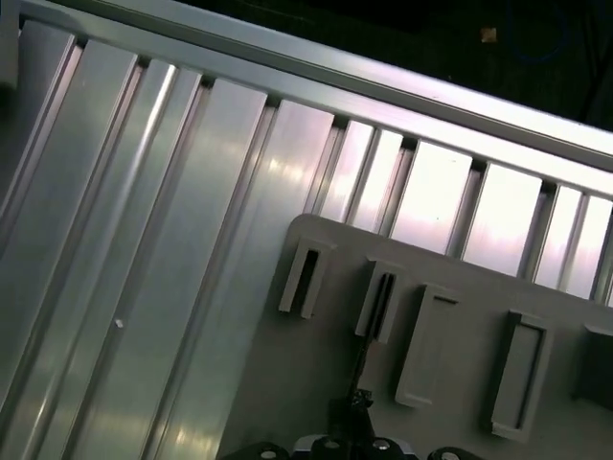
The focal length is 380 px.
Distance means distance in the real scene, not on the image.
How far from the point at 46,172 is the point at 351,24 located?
1.022m

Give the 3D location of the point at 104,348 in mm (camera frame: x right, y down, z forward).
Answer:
(-103, 58, 194)

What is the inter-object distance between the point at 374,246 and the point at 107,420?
6.35 inches

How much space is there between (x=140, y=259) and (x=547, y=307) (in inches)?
8.35

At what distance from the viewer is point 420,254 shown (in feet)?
0.636

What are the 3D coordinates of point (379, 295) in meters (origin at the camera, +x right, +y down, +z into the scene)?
(0.034, 0.027, 0.172)

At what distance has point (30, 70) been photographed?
20.1 cm

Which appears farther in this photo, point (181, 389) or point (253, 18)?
point (253, 18)

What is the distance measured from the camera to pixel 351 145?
8.04 inches

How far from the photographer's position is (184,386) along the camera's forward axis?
0.192 meters

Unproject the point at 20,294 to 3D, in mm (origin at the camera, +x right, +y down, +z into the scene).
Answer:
(-148, 31, 195)

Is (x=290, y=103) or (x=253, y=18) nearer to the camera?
(x=290, y=103)

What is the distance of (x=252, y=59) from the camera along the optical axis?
0.206m

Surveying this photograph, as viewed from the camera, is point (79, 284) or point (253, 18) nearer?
point (79, 284)

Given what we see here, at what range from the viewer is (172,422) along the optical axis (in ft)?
0.625

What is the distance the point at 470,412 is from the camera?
0.614ft

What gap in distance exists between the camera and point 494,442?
0.189 meters

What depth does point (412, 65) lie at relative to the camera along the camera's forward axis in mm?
1024

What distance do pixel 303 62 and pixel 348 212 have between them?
0.085 meters

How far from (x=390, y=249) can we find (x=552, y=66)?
3.805ft

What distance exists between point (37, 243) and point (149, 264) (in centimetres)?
6.0
